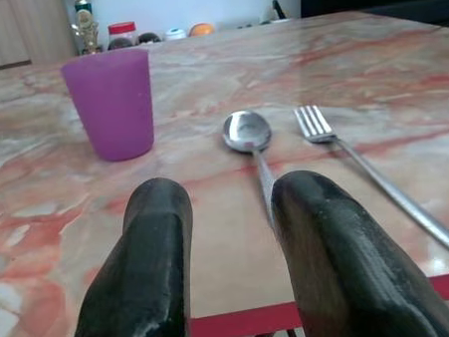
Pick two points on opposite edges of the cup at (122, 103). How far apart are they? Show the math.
True size ≈ 5.8 cm
Edges: (78, 112), (150, 99)
Size in pixels = √((150 - 78)² + (112 - 99)²) = 73 px
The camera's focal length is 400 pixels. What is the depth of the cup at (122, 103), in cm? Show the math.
Distance = focal length × true size / size in pixels = 400 × 5.8 / 73 = 31.8 cm
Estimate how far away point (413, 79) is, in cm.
44.9
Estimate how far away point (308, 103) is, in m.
0.425
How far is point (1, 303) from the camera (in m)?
0.217
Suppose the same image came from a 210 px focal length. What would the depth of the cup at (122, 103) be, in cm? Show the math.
Distance = focal length × true size / size in pixels = 210 × 5.8 / 73 = 16.7 cm
